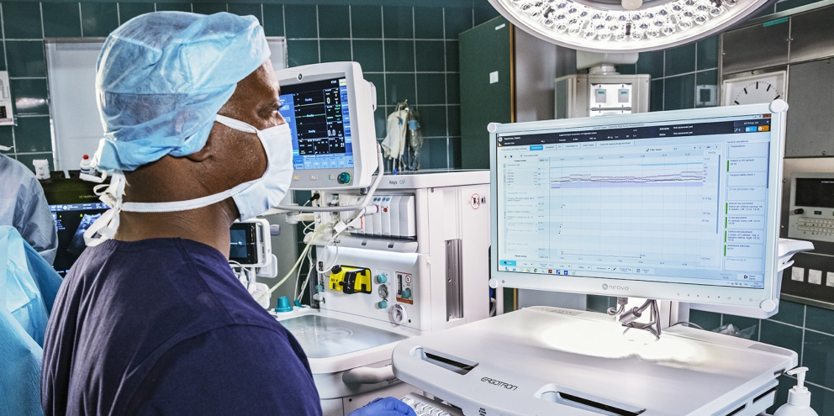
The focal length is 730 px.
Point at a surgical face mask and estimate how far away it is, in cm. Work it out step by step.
Position in the image: (240, 193)
Edges: (84, 234), (291, 160)
Apparent span = √((291 - 84)² + (234 - 160)²) = 220 px
Actual span ≈ 28.6 cm
Distance = focal length × actual span / apparent span = 730 × 28.6 / 220 = 94.9 cm
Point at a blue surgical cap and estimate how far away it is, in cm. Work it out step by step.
Position in the image: (170, 82)
Edges: (92, 160), (252, 17)
Apparent span = √((252 - 92)² + (160 - 17)²) = 215 px
Actual span ≈ 25.2 cm
Distance = focal length × actual span / apparent span = 730 × 25.2 / 215 = 85.6 cm
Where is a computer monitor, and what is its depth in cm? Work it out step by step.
Position in the image: (643, 206)
Edges: (492, 206), (779, 206)
Apparent span = 779 - 492 = 287 px
Actual span ≈ 48.3 cm
Distance = focal length × actual span / apparent span = 730 × 48.3 / 287 = 122.9 cm
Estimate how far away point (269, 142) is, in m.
0.94
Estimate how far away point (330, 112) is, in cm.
161.2
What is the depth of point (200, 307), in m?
0.78
